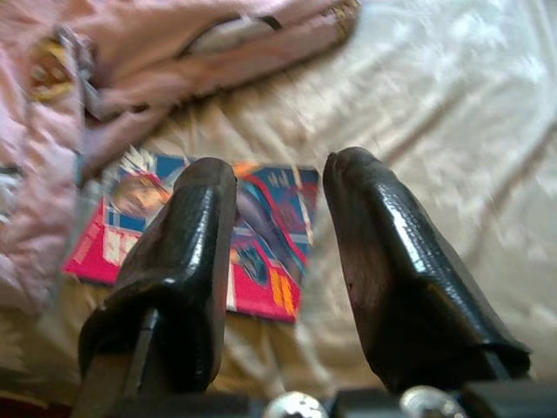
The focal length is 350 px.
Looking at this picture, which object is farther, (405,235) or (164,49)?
(164,49)

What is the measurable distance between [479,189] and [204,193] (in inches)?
14.14

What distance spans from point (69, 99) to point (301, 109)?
0.25 metres

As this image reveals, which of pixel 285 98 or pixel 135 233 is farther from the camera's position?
pixel 285 98

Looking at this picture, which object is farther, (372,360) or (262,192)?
(262,192)

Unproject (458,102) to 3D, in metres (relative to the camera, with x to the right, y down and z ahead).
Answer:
(0.227, -0.130, 0.428)

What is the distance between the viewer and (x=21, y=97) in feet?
1.11

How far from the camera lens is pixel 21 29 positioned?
50.2cm

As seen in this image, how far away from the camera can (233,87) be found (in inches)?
17.44

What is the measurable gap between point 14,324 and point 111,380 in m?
0.32

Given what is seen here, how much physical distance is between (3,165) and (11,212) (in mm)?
44

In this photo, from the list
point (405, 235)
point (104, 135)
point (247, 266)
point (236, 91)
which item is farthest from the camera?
point (236, 91)

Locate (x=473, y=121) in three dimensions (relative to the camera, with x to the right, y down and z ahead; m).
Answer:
(0.236, -0.102, 0.409)

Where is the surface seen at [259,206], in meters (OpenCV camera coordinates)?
(-0.016, 0.000, 0.334)

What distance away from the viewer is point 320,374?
0.28 meters

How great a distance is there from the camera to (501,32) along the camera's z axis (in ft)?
1.68

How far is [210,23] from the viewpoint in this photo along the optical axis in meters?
0.39

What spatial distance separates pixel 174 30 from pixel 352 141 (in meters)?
0.24

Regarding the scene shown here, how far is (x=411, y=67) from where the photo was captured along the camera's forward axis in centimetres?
47.0

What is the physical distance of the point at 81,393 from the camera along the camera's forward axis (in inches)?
2.36

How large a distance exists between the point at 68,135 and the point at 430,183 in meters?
0.36

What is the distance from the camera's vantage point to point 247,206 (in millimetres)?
335

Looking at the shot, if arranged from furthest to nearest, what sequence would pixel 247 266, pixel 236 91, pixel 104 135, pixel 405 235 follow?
pixel 236 91
pixel 104 135
pixel 247 266
pixel 405 235
